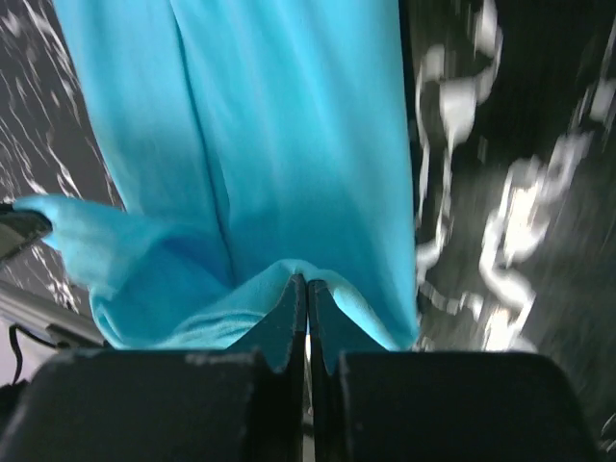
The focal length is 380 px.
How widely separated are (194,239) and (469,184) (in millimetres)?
150

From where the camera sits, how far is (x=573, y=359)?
0.178 meters

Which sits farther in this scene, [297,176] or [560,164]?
[297,176]

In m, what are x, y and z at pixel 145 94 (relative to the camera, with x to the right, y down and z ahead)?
(-0.092, -0.078, 0.208)

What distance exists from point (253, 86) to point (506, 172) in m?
0.116

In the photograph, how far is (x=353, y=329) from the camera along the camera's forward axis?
0.092m

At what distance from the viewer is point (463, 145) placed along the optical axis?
5.97 inches

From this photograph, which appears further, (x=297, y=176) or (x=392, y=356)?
(x=297, y=176)

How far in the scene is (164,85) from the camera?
0.200 metres

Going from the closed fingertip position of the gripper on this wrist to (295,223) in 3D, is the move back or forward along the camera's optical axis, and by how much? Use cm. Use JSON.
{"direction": "forward", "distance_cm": 4.9}

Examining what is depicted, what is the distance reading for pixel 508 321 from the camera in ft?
0.604

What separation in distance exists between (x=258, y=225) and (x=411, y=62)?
4.45 inches

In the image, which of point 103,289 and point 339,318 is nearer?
point 339,318

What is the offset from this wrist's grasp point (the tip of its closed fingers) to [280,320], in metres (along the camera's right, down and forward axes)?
(-0.006, 0.003, -0.052)

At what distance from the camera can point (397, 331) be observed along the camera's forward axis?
200 millimetres

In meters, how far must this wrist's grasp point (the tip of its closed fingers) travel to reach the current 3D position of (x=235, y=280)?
0.094

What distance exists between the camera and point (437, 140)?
0.155 meters

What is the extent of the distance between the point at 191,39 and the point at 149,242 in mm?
103

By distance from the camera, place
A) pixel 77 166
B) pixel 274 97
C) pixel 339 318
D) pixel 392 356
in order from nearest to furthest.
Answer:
pixel 392 356
pixel 339 318
pixel 274 97
pixel 77 166

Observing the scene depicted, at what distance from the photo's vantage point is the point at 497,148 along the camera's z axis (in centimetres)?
14.6

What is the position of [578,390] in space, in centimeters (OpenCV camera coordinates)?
(13.3, 7.7, 18.6)

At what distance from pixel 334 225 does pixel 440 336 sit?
0.089 metres

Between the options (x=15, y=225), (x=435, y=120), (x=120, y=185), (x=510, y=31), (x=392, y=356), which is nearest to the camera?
(x=392, y=356)

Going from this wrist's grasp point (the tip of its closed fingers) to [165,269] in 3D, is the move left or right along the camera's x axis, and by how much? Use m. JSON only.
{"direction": "left", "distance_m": 0.079}

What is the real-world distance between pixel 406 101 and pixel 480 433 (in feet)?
0.473

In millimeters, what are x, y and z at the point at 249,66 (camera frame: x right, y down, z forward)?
(-28, -76, 170)

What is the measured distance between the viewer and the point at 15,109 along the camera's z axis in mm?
293
